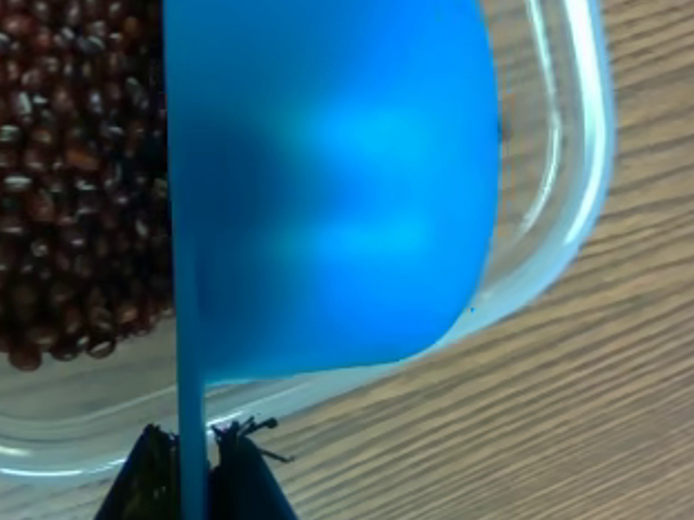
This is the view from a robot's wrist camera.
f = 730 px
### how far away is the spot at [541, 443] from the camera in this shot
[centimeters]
27.1 cm.

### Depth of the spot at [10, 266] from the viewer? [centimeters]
14.8 cm.

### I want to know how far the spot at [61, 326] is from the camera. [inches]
6.1 in.

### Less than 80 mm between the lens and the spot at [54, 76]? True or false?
False.

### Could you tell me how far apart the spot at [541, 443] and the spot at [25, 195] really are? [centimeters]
19.9 cm.

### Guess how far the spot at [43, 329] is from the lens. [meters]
0.154 m.

